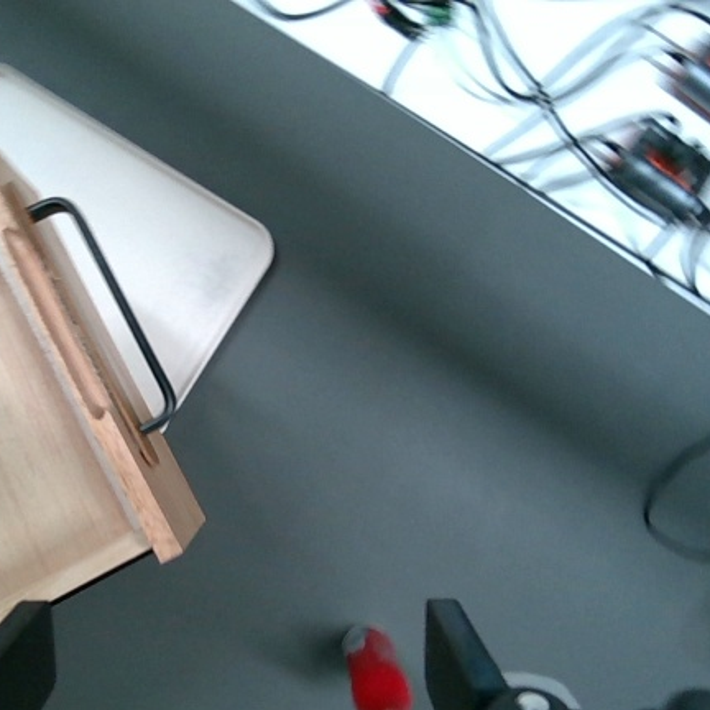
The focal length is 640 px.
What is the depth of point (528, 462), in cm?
66.1
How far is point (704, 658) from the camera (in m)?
0.656
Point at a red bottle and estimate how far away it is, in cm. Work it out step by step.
Position in the image: (380, 681)
Edge pixels: (354, 698), (409, 687)
Apparent span = sqrt((409 - 354)^2 + (698 - 687)^2) = 56 px
Actual span ≈ 4.8 cm
Distance from the camera = focal length * actual span / apparent span = 640 * 4.8 / 56 = 54.9 cm
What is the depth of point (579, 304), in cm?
66.2
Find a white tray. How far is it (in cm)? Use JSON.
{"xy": [189, 255], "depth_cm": 66.8}
